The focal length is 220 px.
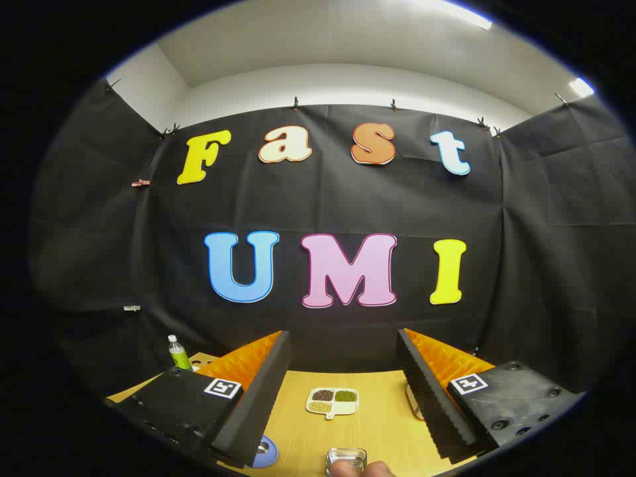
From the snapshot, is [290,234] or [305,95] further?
[305,95]

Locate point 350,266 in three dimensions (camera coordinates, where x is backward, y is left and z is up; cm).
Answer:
(-73.8, -11.2, -11.1)

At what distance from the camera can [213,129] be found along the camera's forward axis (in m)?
0.866

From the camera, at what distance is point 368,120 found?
2.580ft

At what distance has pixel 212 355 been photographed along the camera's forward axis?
78.6 centimetres

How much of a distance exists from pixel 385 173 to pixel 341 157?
181 millimetres

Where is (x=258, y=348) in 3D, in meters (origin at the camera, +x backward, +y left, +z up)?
(-0.114, 0.039, -0.077)

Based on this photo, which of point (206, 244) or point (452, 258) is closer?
point (452, 258)

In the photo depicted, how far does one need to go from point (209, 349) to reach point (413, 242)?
1028mm

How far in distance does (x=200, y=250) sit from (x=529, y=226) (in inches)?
52.71

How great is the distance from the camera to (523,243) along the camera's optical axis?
22.39 inches

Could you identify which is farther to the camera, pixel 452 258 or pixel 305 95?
pixel 305 95

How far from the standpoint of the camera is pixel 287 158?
0.805 meters

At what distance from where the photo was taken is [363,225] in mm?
747

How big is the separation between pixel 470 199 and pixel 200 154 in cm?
121.4

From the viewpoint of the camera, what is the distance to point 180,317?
2.662ft

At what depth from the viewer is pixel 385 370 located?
0.687 meters
